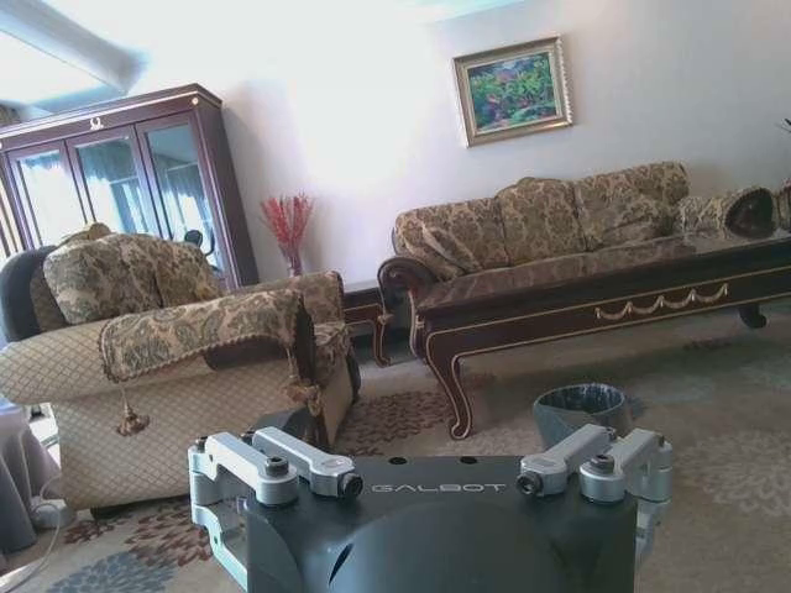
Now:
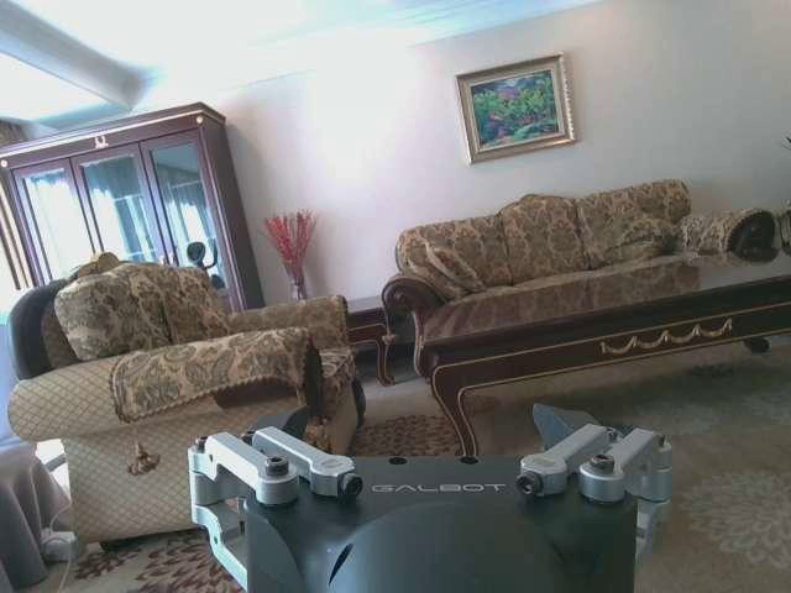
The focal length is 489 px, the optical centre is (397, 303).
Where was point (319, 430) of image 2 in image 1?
[310, 392]
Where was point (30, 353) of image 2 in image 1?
[17, 315]
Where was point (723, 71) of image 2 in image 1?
[721, 52]
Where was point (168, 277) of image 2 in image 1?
[161, 248]
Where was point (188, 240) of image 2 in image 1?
[184, 223]
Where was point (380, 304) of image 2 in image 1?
[376, 285]
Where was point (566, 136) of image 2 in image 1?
[564, 119]
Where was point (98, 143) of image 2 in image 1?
[93, 125]
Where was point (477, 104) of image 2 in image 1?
[474, 87]
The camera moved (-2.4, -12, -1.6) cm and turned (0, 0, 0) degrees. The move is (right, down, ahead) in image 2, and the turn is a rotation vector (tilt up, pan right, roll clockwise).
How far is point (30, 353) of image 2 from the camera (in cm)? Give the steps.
Match in image 1: (17, 315)
Lens distortion: small
Without the rotation = (17, 315) rotated by (0, 0, 0) degrees = (17, 315)
Shift in y = 315 - 353 = -38 px
Pixels from centre = 315 - 303 = 12 px
Depth = (focal length * move down - pixels from centre * move ahead) / shift = (489 * (-12) - 12 * (-1.6)) / (-38) = (-5868 - (-19.2)) / (-38) = -5848.8 / (-38) = 153.9 cm
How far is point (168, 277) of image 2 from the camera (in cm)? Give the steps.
Match in image 1: (161, 248)
Lens distortion: small
Without the rotation = (161, 248) rotated by (0, 0, 0) degrees = (161, 248)
Shift in y = 248 - 277 = -29 px
Pixels from centre = 248 - 303 = -55 px
Depth = (focal length * move down - pixels from centre * move ahead) / shift = (489 * (-12) - (-55) * (-1.6)) / (-29) = (-5868 - 88) / (-29) = -5956 / (-29) = 205.4 cm
